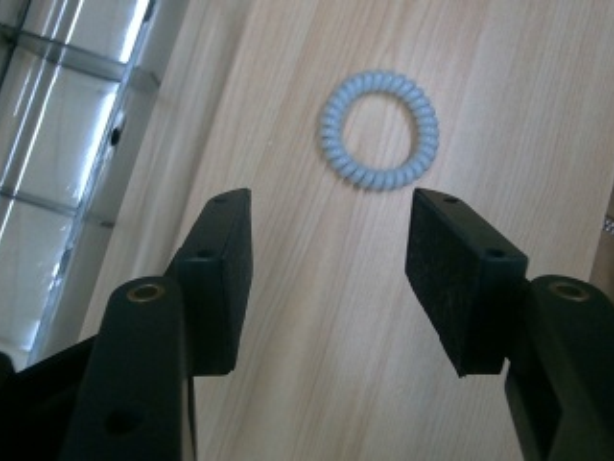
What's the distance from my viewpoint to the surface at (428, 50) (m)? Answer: The depth is 0.192 metres.
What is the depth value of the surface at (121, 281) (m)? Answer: The camera is 0.176 metres from the surface at (121, 281).
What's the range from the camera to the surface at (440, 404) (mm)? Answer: About 187 millimetres from the camera.
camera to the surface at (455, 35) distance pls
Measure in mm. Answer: 193 millimetres.
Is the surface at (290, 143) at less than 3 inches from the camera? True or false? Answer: false
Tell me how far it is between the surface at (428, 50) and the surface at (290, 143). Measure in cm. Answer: approx 7.7 centimetres
